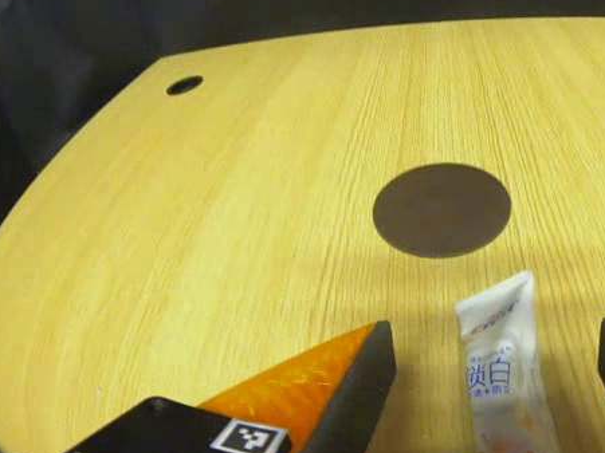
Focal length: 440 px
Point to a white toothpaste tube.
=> x=511, y=414
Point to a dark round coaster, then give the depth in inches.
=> x=442, y=209, 9.4 inches
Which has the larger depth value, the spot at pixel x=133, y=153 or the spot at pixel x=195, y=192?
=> the spot at pixel x=133, y=153
